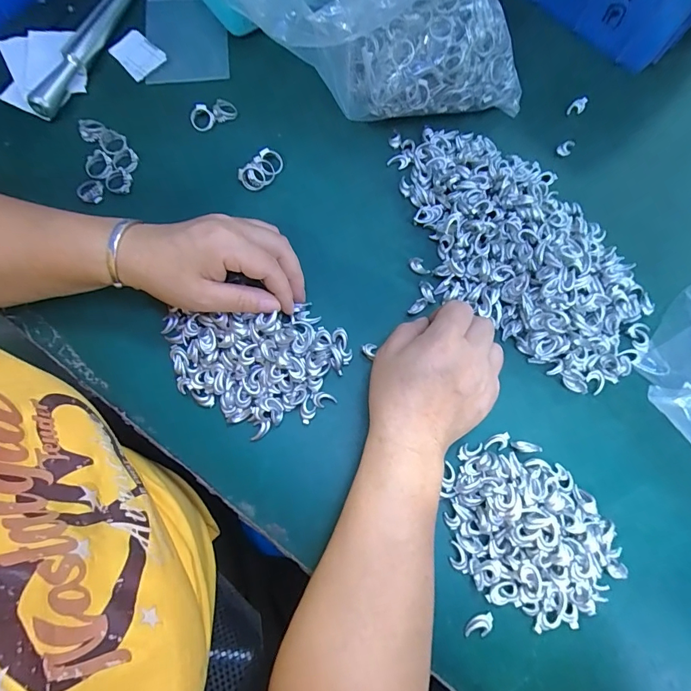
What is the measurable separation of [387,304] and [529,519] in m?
0.19

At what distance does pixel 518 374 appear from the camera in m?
0.34

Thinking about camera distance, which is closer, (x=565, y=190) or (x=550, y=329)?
(x=550, y=329)

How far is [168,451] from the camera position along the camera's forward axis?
1.035 ft

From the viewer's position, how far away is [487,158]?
1.233ft

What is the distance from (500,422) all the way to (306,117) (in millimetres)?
340

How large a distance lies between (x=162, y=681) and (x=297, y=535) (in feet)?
0.40

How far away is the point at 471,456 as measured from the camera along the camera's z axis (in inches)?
12.28

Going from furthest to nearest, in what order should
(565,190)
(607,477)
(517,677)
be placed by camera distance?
1. (565,190)
2. (607,477)
3. (517,677)

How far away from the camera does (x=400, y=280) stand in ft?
1.18

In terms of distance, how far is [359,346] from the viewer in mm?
340

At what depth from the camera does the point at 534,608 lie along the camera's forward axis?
283mm

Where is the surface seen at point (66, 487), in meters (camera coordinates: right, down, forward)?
(-0.149, 0.076, 0.222)

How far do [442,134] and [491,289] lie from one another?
0.16 meters

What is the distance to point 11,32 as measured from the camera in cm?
45.2

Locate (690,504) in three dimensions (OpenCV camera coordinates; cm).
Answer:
(25.7, 11.8, 31.0)

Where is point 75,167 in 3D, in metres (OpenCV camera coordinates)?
(-0.252, -0.166, 0.388)

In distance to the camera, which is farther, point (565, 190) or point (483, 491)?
point (565, 190)

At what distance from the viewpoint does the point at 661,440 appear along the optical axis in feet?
1.06

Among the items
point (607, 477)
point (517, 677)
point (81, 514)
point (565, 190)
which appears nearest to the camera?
point (81, 514)

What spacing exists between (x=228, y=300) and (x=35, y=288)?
5.77 inches

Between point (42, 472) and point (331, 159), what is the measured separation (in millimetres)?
341

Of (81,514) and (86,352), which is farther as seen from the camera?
(86,352)
